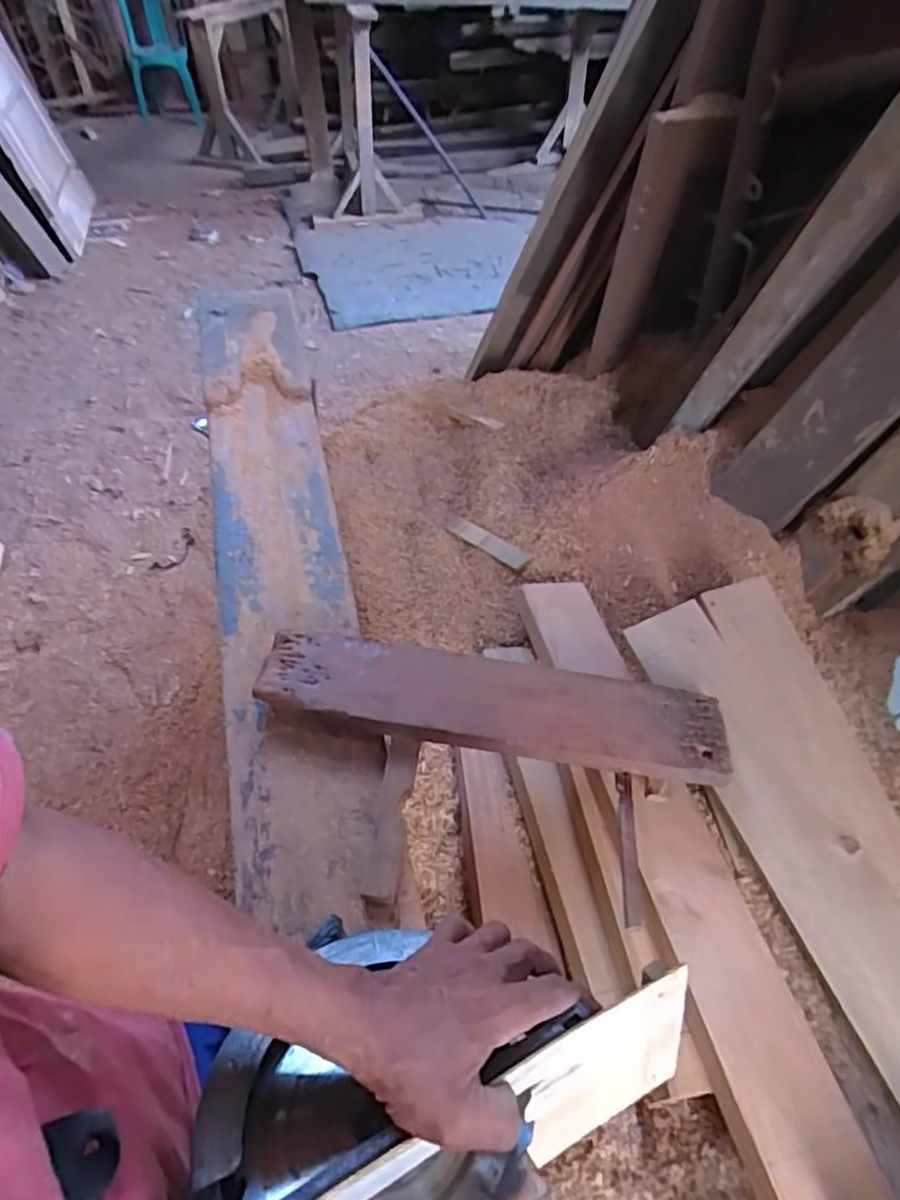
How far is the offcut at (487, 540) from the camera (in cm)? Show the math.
Endpoints: (448, 521), (526, 565)
Physical size ≈ 15.8 cm
Apparent size = √((526 - 448)² + (565 - 521)²) = 90 px
Focal length ≈ 660 px
Distance = focal length × physical size / apparent size = 660 × 15.8 / 90 = 115.9 cm
